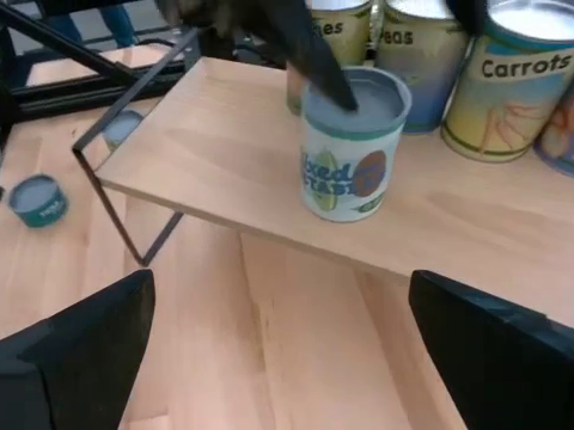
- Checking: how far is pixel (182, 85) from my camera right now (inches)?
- 15.4 inches
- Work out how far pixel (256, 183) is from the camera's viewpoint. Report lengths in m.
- 0.305 metres
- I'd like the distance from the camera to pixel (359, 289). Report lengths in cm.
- 40.7 centimetres
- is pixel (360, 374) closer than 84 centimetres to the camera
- Yes
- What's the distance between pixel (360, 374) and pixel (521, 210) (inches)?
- 7.5 inches
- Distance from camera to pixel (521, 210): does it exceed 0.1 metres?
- Yes
